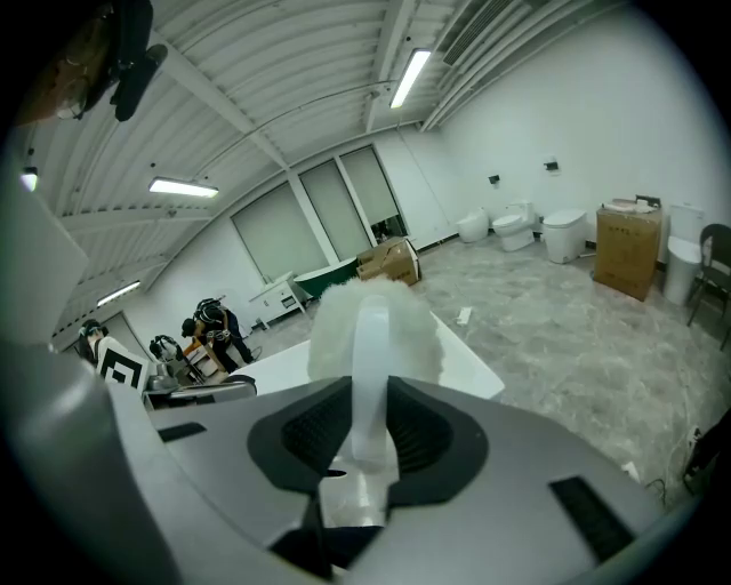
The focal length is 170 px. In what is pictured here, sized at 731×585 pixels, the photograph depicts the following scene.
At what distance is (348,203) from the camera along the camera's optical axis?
3.471 metres

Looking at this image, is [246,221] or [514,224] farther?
[246,221]

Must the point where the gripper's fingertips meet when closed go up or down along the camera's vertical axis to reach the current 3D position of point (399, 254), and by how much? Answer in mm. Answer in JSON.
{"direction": "up", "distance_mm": 559}

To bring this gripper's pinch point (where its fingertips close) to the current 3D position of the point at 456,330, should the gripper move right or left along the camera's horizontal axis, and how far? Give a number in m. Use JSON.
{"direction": "right", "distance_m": 0.743}

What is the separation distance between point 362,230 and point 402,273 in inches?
72.84

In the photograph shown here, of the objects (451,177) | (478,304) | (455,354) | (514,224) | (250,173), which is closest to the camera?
(455,354)

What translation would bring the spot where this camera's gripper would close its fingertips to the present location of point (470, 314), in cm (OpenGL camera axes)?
(91.9, -15.1, -130.6)

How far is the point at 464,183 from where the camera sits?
3.036 meters

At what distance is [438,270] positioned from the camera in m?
2.536

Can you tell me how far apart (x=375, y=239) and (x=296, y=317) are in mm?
2363

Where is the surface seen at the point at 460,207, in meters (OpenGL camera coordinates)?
(2.058, 1.890, -3.349)

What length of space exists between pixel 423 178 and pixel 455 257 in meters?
1.954

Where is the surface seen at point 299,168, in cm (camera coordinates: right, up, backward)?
(-143.2, 257.8, -300.3)

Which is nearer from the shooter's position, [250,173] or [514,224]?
[514,224]

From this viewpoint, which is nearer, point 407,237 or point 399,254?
point 399,254

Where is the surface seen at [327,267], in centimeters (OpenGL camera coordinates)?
(-84.1, 49.2, -343.4)

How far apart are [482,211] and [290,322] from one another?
4.330m

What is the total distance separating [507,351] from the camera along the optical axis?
0.950 meters

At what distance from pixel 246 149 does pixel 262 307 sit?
9.521 feet

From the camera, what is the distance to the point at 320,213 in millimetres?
3458

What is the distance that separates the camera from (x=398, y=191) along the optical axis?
10.986ft

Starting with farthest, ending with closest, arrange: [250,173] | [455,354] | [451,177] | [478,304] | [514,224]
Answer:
[451,177] > [250,173] > [514,224] > [478,304] > [455,354]

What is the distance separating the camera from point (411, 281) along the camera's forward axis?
7.847 feet

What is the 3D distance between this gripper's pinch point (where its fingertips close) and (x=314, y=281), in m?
3.127

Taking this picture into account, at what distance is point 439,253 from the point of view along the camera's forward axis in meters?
3.187

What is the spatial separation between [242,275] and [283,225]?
4.947 ft

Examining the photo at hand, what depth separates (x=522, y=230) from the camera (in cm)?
190.7
